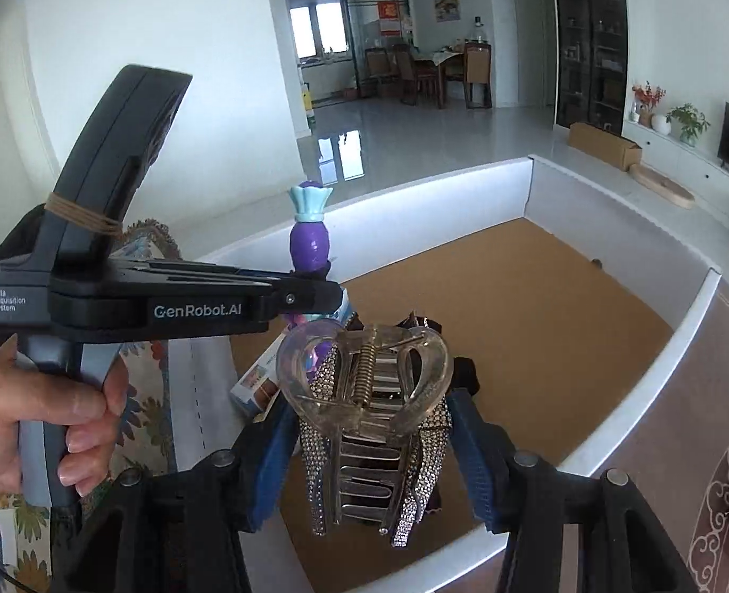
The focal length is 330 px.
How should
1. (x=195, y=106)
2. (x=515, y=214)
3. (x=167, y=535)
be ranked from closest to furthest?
1. (x=167, y=535)
2. (x=515, y=214)
3. (x=195, y=106)

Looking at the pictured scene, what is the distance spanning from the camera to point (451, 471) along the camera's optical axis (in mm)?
205

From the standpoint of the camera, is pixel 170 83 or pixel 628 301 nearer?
pixel 170 83

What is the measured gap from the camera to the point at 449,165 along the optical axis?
2.052 m

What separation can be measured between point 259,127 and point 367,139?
139.1 cm

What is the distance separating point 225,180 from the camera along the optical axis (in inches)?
62.66

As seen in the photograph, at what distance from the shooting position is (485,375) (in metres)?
0.260

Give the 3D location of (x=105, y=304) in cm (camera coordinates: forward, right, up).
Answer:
(7.2, -7.4, -0.1)

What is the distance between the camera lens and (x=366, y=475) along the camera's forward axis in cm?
10.0

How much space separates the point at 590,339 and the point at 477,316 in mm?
123

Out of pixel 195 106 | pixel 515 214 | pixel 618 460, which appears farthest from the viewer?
pixel 195 106

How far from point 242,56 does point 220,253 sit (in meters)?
1.581

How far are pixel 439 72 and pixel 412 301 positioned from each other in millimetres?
4168

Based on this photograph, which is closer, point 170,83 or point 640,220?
point 170,83

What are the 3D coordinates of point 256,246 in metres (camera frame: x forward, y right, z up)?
(0.289, -0.099, 0.046)

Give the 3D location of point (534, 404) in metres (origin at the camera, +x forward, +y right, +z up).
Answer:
(0.232, 0.139, -0.087)

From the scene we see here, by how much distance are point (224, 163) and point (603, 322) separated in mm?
1766

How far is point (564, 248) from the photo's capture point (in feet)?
1.234

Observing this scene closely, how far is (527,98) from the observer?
3477 mm

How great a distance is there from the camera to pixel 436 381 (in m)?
0.100

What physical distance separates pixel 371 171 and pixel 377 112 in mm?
2033

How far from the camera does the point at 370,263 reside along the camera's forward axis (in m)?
0.372
